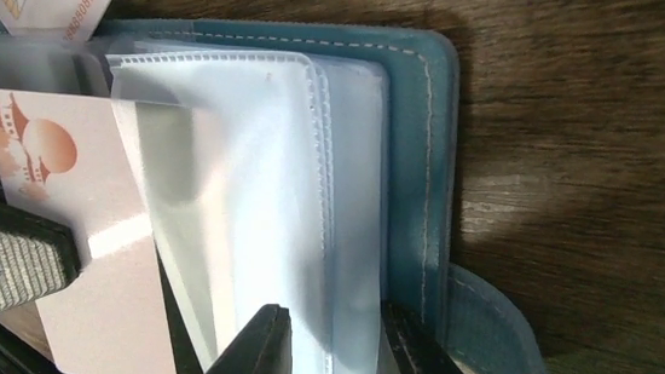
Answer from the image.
the card at (64,171) horizontal side vs hand = left
fingers to the card at (64,171) forward along the gripper's pointing direction (centimetres) = 2.1
